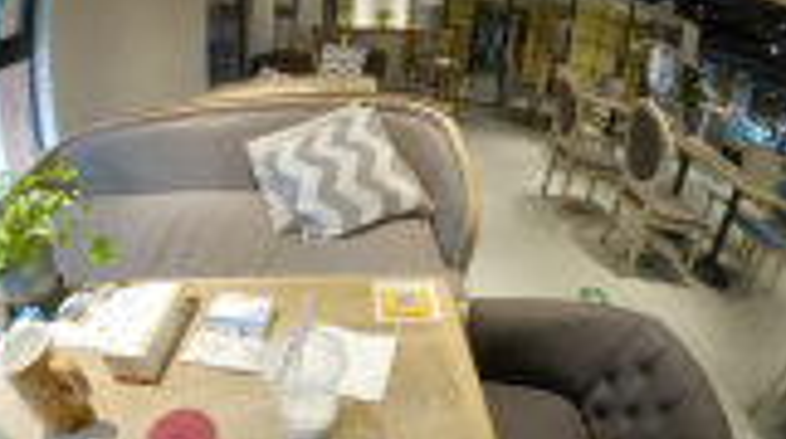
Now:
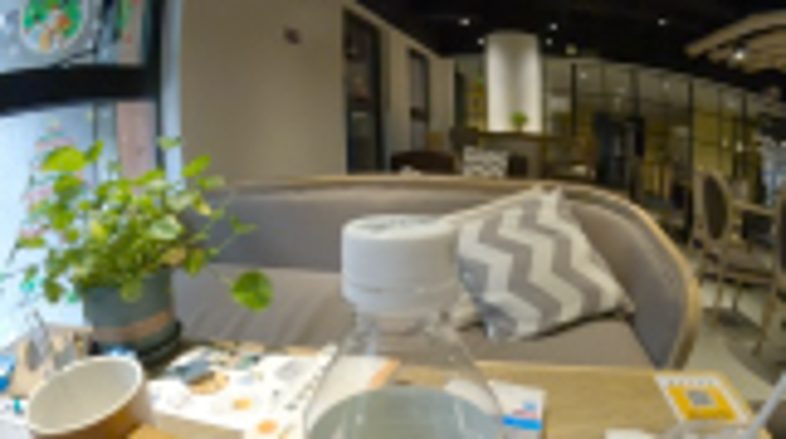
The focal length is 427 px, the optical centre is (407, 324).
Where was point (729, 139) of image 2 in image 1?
[615, 38]
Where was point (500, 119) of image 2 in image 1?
[365, 15]
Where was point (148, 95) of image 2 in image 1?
[24, 56]
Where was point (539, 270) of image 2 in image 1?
[343, 181]
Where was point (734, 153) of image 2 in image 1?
[618, 52]
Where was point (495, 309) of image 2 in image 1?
[306, 217]
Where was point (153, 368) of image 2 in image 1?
[50, 314]
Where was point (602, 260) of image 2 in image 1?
[406, 168]
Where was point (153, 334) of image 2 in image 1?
[46, 290]
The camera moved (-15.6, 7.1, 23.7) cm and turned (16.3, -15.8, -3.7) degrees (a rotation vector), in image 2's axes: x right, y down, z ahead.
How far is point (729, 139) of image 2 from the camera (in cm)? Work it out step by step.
Same point in image 1: (615, 38)
Lens distortion: too large to triangulate
Depth ≈ 439.7 cm
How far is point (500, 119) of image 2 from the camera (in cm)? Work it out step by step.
Same point in image 1: (365, 15)
Lens distortion: too large to triangulate
Depth ≈ 452.2 cm
